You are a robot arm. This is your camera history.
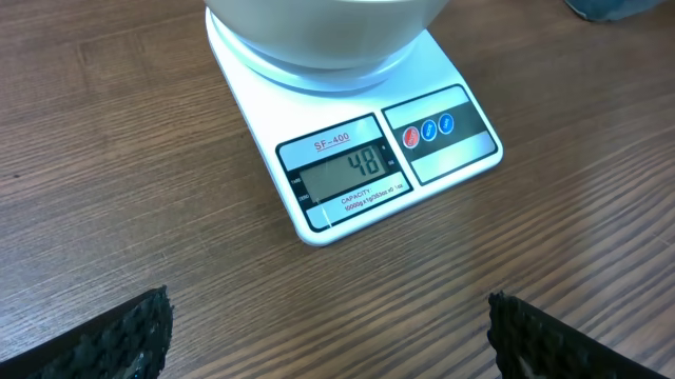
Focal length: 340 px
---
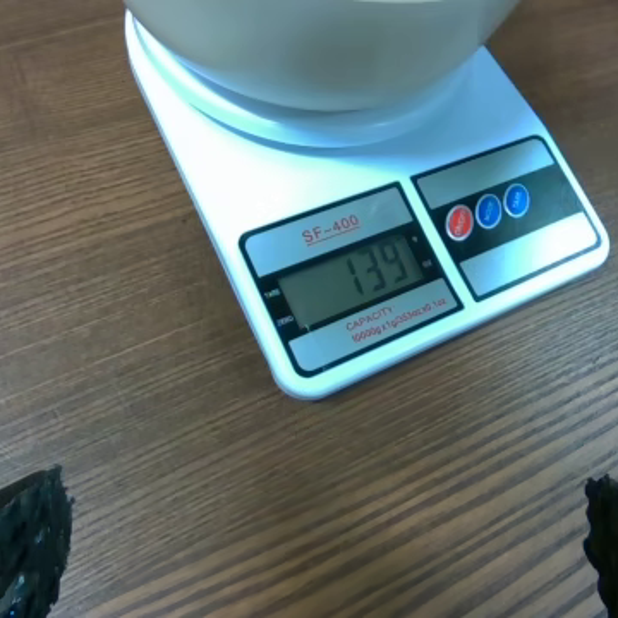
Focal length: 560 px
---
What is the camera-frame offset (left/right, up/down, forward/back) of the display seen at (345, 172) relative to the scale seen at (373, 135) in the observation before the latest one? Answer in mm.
left: 18 mm / down: 24 mm / back: 11 mm
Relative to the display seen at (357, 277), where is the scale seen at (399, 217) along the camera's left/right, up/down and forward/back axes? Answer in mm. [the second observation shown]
right: 16 mm / up: 23 mm / forward: 11 mm
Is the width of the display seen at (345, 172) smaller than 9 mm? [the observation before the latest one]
no
